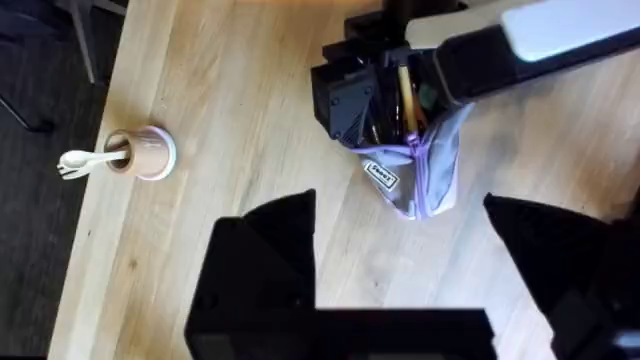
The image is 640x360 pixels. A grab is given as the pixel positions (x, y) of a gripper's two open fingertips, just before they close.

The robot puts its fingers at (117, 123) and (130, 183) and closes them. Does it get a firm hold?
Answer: Yes

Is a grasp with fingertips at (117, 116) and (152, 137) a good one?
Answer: No

